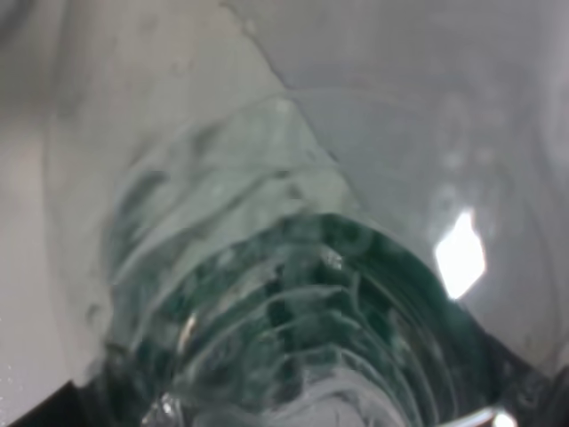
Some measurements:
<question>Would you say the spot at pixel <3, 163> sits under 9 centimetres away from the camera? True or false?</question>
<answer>False</answer>
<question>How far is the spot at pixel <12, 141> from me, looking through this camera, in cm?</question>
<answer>The spot at pixel <12, 141> sits about 18.4 centimetres away.</answer>
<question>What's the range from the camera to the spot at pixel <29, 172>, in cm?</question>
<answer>It's 19.0 centimetres away.</answer>
